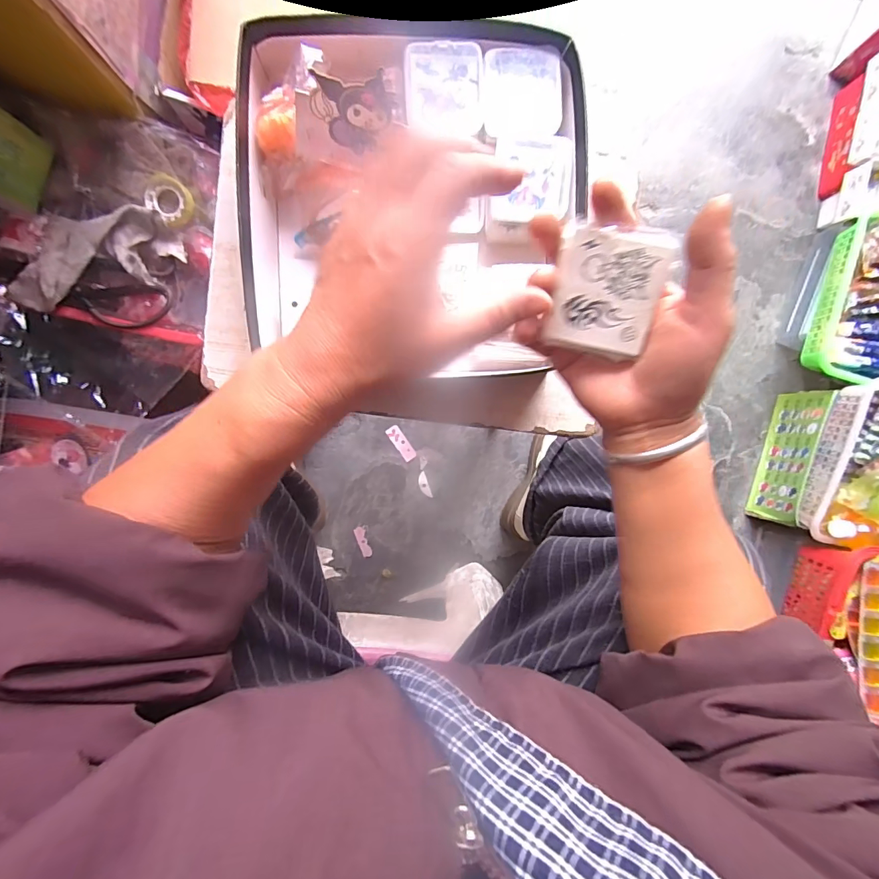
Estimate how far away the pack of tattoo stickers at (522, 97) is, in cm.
29.1
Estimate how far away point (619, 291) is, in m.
0.230
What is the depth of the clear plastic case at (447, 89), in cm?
29.2
